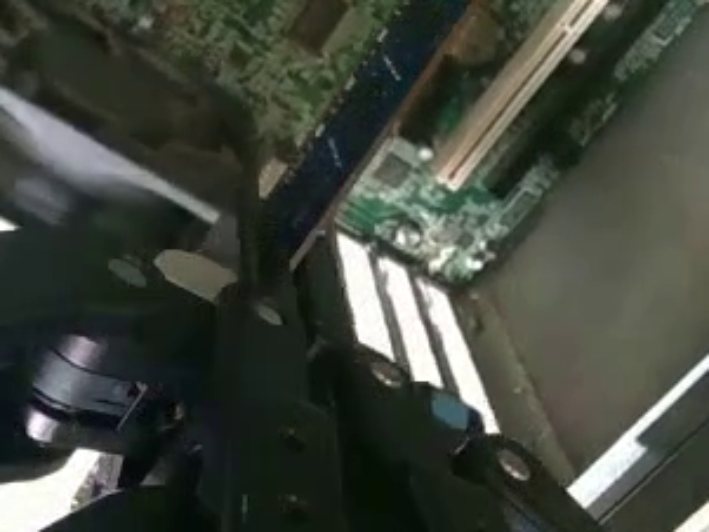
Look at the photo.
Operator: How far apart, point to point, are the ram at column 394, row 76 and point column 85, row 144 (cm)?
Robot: That's roughly 8.3cm.
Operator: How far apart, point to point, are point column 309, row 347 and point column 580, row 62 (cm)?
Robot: That's roughly 24.2cm.
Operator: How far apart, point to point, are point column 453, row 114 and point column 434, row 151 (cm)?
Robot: That's roughly 1.5cm.
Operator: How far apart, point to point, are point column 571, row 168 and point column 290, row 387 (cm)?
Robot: That's roughly 28.3cm.
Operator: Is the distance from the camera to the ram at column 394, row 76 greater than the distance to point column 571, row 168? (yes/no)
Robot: No.
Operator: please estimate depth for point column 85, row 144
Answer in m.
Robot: Depth: 0.194m.
